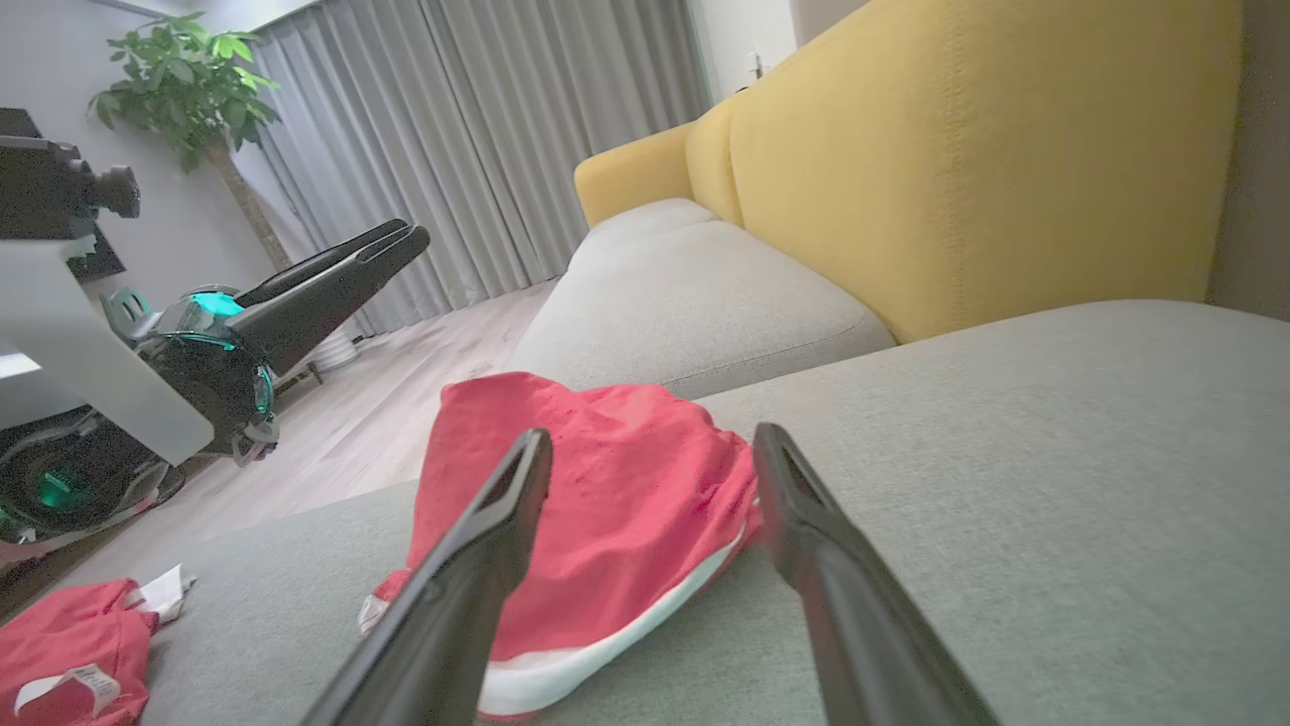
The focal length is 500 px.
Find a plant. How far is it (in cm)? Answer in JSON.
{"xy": [181, 72], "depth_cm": 221.3}
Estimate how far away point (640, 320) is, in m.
0.716
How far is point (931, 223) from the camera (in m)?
0.502
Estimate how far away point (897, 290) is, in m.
0.584
